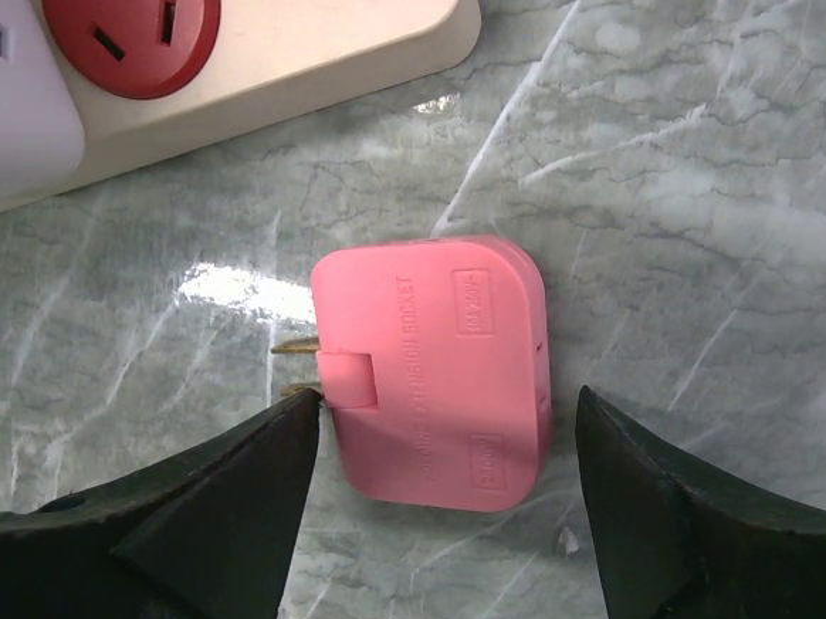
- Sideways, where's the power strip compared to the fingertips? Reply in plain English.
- Roughly 0.031 m left for the power strip.
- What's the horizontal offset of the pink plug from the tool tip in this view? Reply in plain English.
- Something like 0.002 m left.
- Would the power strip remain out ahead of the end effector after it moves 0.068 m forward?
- no
